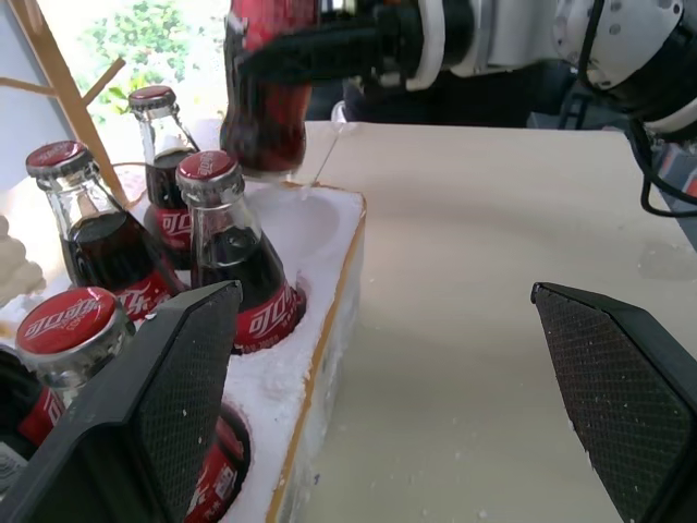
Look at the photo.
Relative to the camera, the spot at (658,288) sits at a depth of 36.3 centimeters.
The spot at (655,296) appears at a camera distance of 35.6 centimeters.
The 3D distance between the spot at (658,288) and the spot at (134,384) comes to 42.3 centimeters.
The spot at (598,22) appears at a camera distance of 21.7 centimeters.
